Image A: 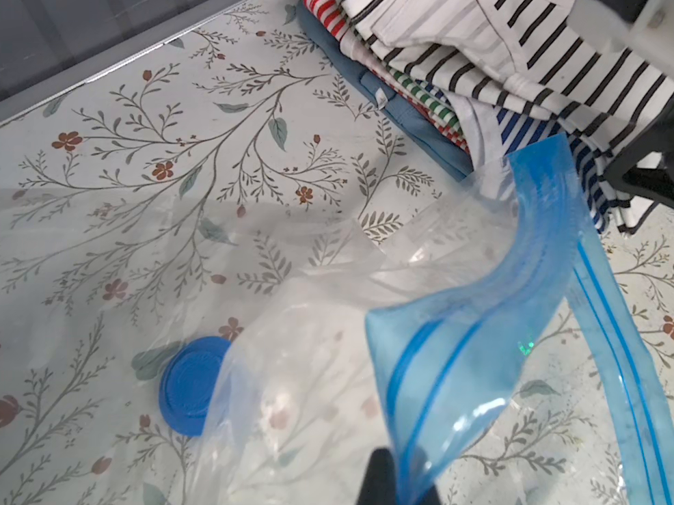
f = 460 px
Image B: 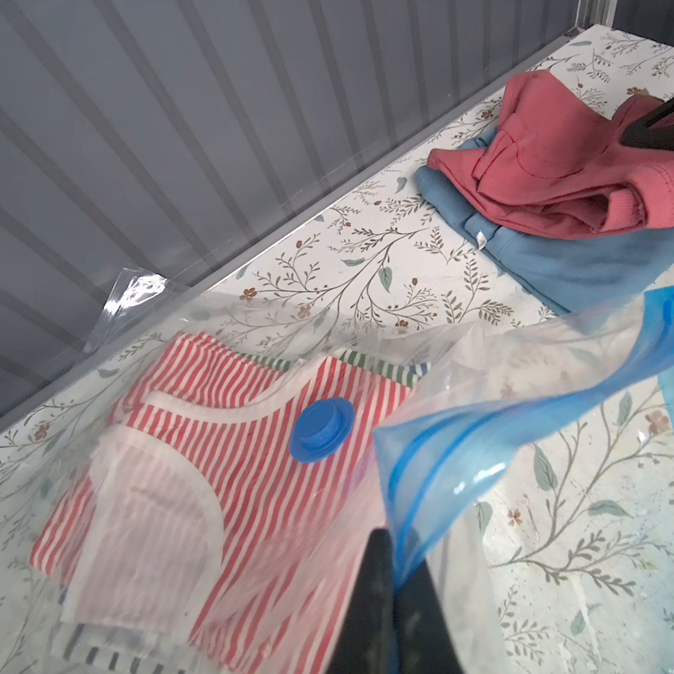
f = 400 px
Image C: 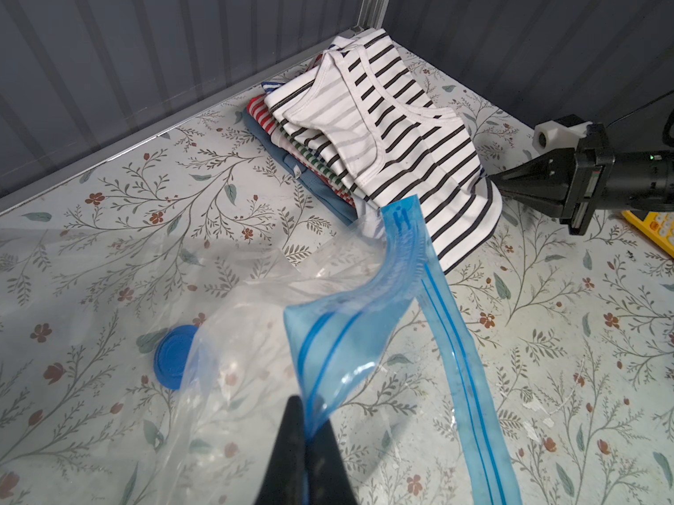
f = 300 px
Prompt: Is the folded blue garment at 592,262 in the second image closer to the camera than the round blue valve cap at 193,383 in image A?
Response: No

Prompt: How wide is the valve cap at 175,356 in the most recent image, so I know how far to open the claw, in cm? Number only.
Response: 3.1

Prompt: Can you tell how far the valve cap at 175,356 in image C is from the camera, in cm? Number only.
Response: 26.5

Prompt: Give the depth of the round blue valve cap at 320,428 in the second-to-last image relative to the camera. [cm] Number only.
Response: 29.9

